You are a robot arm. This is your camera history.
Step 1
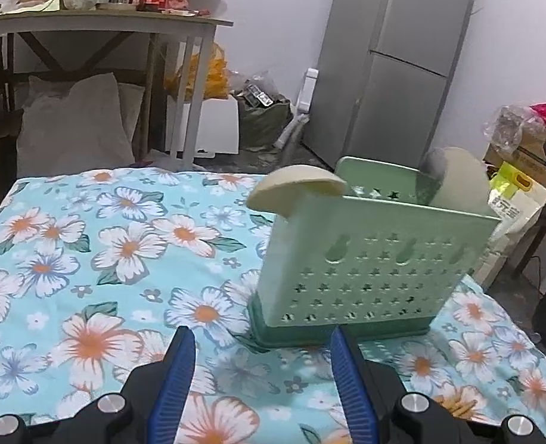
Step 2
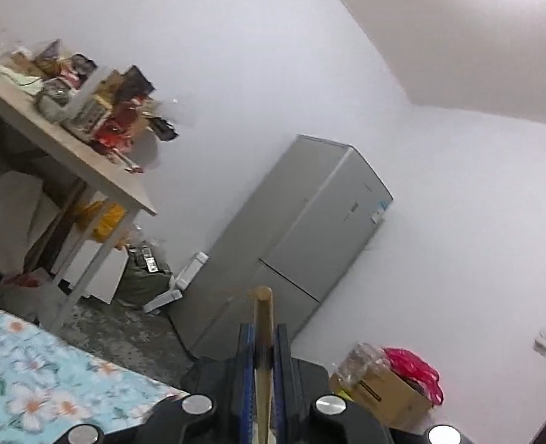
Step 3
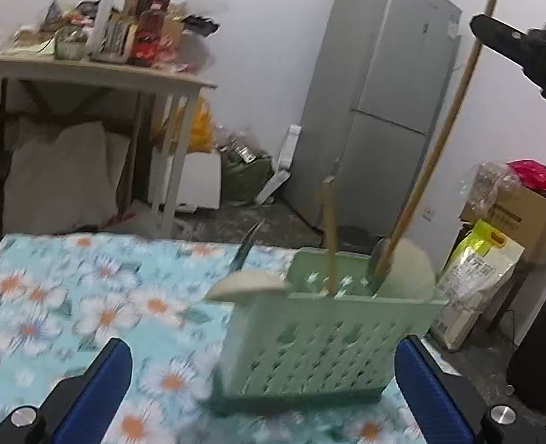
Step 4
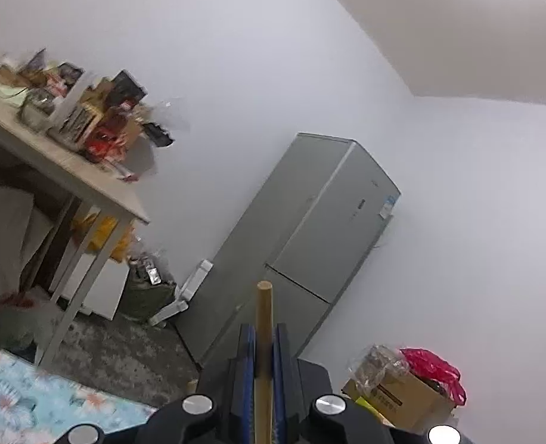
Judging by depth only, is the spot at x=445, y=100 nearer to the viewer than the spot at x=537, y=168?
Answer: No.
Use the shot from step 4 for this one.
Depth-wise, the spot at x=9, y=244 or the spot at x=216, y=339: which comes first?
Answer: spot at x=9, y=244
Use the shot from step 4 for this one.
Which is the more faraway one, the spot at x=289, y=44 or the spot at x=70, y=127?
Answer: spot at x=289, y=44
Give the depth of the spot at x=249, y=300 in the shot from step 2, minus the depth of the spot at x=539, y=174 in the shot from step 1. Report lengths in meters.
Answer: 0.91
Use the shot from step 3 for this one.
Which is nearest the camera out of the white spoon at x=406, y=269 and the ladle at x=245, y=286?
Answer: ladle
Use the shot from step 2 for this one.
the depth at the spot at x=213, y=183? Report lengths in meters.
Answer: 2.49
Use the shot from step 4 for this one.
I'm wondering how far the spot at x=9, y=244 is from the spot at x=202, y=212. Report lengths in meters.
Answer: 1.36
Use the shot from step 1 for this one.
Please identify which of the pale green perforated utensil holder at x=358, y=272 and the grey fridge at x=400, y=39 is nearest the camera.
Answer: pale green perforated utensil holder
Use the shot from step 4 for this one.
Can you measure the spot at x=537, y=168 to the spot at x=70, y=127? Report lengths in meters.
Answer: 2.49
